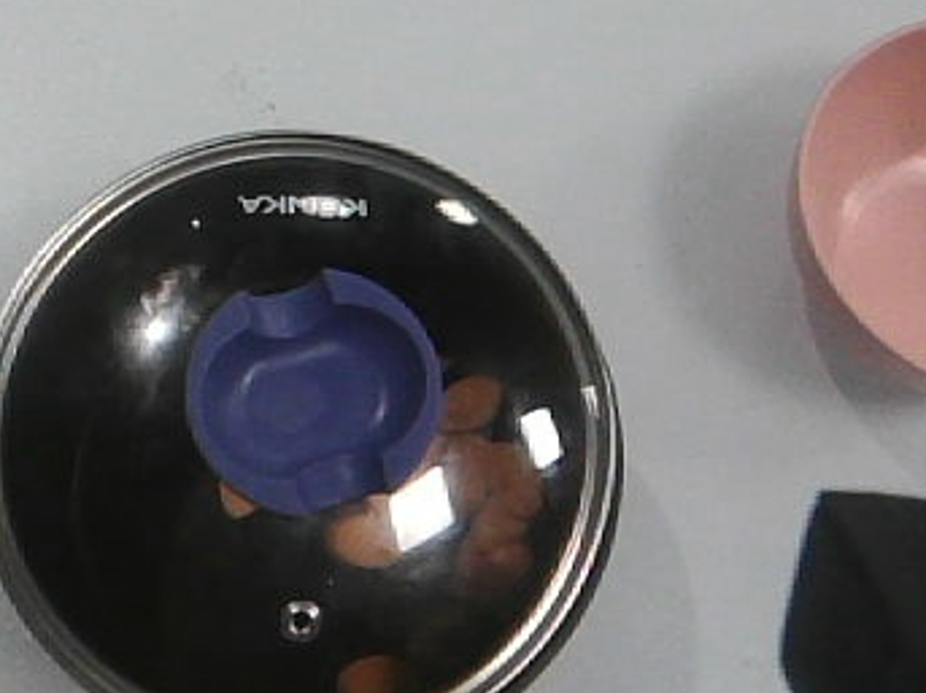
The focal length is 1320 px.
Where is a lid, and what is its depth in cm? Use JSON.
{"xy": [298, 435], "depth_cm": 30.6}
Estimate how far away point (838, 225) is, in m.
0.465
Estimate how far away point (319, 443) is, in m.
0.305
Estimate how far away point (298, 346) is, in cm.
31.2
